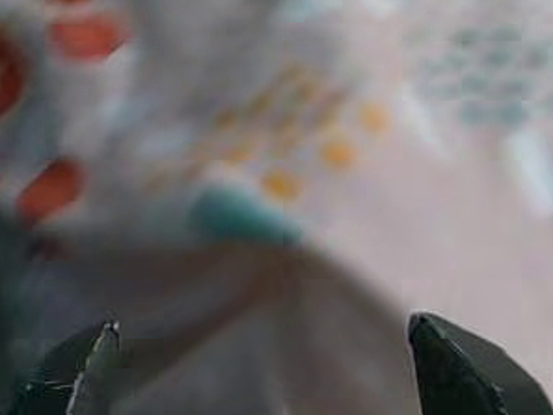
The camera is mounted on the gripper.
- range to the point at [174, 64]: 0.26 m
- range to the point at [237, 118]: 0.22 m
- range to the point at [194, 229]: 0.20 m
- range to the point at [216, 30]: 0.26 m
